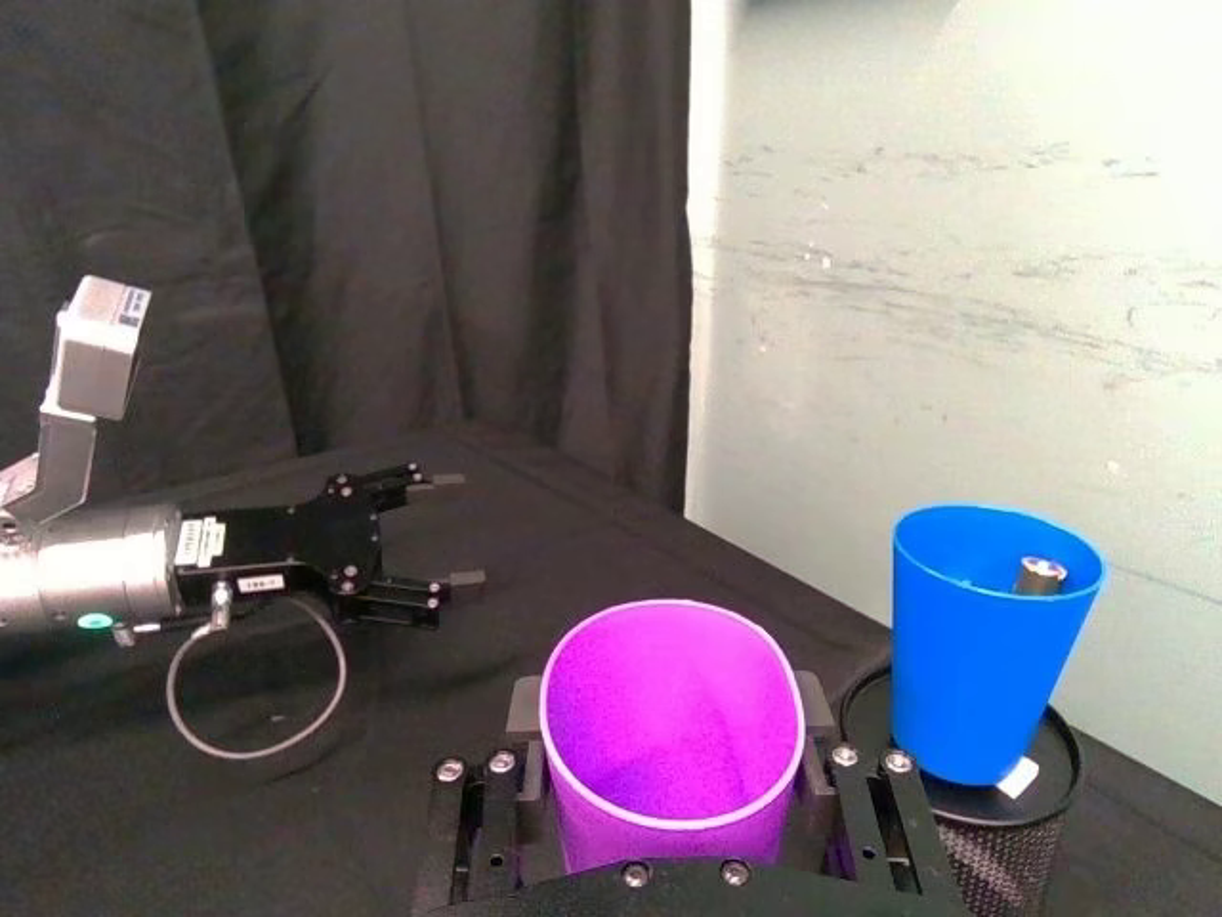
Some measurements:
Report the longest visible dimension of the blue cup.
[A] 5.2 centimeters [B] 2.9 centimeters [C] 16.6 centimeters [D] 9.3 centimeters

[D]

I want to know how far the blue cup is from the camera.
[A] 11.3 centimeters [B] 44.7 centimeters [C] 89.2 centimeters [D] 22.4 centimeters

[D]

